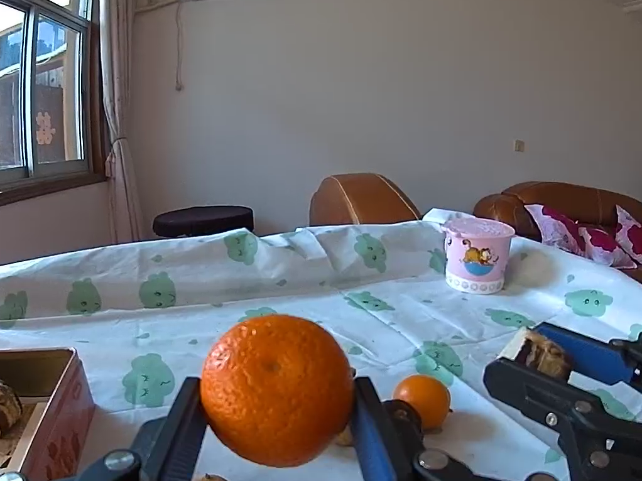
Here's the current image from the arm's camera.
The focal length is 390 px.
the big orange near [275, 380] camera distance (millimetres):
98
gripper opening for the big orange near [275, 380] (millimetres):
42
